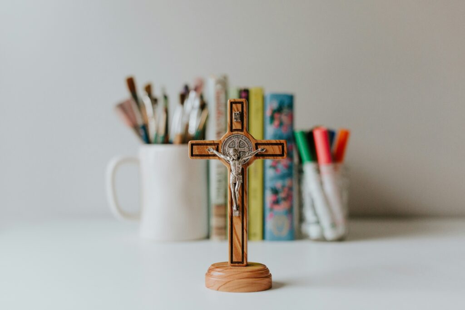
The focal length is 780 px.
checking depth order, the surface at (x=142, y=61) or the metal figure of jesus nearer the camera?
Options: the surface at (x=142, y=61) | the metal figure of jesus
the metal figure of jesus
For the paintbrush at (x=138, y=102) and the crucifix, which is farther from the camera?
Options: the crucifix | the paintbrush
the paintbrush
How far back from the lens is the book at (x=216, y=166)?
Options: 94.5 cm | 43.7 cm
94.5 cm
The white ceramic mug closer than the surface at (x=132, y=15)?
Options: Yes | No
Yes
Between the crucifix at (x=237, y=166) and the marker at (x=329, y=178), how far is it?
Options: 43.8 cm | 89.0 cm | 10.6 cm | 21.6 cm
21.6 cm
Depth reading at the marker at (x=329, y=178)?
Options: 92.8 cm | 42.4 cm | 8.8 cm | 19.3 cm
92.8 cm
